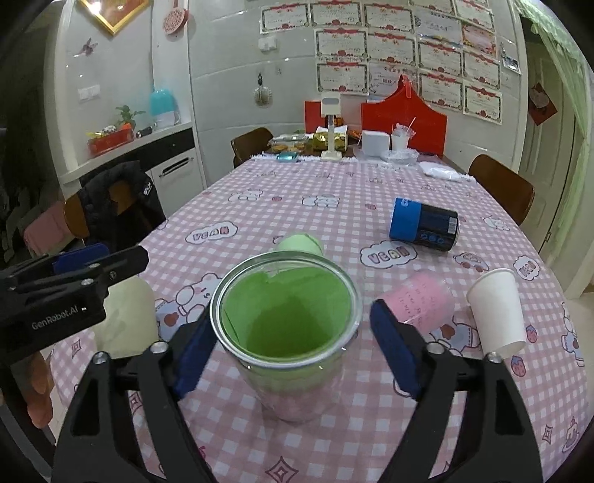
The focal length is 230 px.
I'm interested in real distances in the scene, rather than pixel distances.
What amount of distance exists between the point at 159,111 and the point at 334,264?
5.251 ft

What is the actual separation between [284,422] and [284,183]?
51.4 centimetres

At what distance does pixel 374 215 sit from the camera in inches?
16.52

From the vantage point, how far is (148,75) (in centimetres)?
104.1

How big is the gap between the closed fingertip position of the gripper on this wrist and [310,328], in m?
0.02

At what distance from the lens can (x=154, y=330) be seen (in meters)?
0.19

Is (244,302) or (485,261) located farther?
(485,261)

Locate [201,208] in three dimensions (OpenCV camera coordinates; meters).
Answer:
(-0.210, -0.076, 0.478)

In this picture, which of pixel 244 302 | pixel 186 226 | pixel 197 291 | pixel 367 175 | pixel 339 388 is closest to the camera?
pixel 244 302

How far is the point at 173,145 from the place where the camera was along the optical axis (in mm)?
1169

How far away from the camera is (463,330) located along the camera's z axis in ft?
0.66

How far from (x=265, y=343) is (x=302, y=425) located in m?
0.09

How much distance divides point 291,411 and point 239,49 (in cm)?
152.1

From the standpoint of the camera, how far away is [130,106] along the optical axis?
100.8 centimetres

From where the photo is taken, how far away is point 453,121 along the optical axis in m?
0.90

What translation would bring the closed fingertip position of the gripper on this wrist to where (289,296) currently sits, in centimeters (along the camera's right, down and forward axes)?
(-0.5, -0.5, 0.0)

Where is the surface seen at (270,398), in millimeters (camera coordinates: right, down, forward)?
(-15, 87, 106)

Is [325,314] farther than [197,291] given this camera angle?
No

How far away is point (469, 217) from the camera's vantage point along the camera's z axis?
404mm

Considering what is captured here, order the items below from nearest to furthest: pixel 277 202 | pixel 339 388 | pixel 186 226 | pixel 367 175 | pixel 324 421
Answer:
pixel 324 421
pixel 339 388
pixel 186 226
pixel 277 202
pixel 367 175

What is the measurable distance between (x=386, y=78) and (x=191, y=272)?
1.23 metres

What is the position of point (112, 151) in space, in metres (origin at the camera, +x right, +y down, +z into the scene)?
(-0.881, -0.433, 0.768)

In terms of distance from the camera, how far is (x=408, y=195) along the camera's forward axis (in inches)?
19.40

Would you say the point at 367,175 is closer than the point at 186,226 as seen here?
No

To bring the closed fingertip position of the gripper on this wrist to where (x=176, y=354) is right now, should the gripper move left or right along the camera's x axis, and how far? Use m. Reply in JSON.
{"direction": "left", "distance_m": 0.045}

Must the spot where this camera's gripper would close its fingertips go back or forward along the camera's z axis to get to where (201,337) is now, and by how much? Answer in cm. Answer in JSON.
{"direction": "back", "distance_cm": 4.6}

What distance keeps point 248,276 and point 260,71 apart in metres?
1.35
